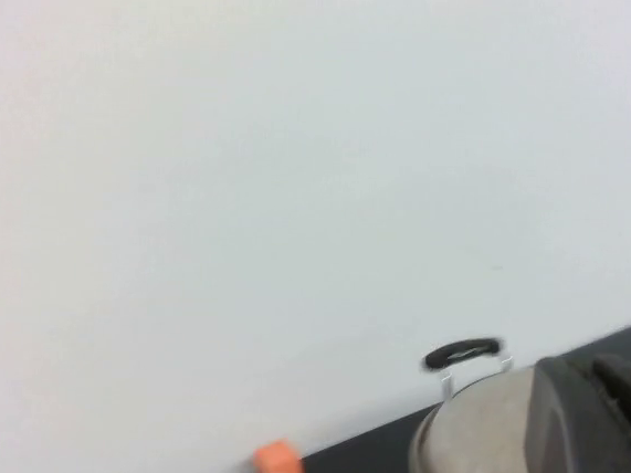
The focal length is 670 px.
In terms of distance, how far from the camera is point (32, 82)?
1.618 feet

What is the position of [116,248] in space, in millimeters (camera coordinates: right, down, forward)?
(-166, 10, 561)

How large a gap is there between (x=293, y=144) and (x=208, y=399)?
0.263 m

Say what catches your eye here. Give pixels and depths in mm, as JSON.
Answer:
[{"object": "lidded pot", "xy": [472, 437], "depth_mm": 471}]

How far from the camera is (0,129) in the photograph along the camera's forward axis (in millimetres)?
497

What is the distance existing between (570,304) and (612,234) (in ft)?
0.321

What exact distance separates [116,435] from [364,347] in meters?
0.261

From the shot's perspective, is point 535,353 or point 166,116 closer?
point 166,116

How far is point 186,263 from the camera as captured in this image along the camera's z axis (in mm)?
591

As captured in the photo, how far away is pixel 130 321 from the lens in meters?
0.587

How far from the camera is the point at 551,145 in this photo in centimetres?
72.4

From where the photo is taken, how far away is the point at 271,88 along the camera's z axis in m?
0.572

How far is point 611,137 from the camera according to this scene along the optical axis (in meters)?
0.757

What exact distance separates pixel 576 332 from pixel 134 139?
0.596 metres

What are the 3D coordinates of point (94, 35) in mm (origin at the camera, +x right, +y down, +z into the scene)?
(-163, -149, 499)

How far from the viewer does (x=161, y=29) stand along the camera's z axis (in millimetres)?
515

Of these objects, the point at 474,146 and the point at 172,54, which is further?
the point at 474,146

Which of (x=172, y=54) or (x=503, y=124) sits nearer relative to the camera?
(x=172, y=54)
